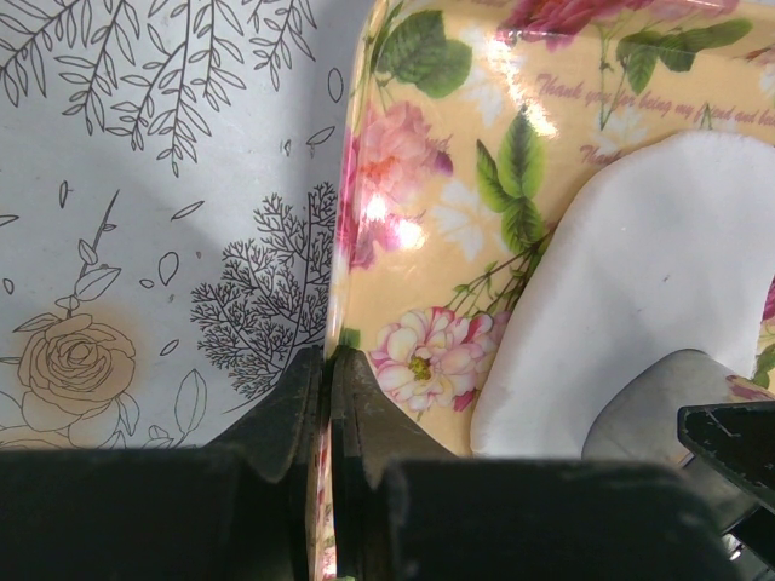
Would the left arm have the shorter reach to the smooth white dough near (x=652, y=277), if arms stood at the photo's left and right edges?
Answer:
no
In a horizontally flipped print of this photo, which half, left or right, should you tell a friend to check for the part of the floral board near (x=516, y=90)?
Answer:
left
